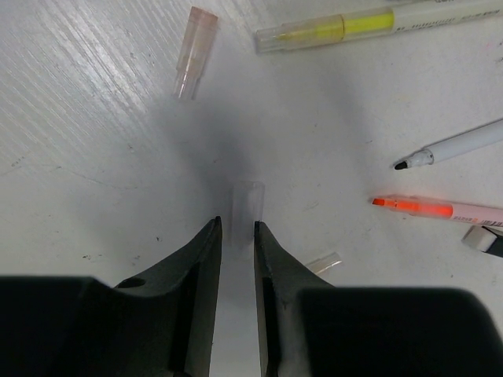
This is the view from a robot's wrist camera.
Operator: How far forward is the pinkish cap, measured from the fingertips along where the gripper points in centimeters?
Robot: 3.7
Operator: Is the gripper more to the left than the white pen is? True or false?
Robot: True
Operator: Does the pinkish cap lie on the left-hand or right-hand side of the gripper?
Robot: left
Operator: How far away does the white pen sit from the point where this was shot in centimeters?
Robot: 15.2
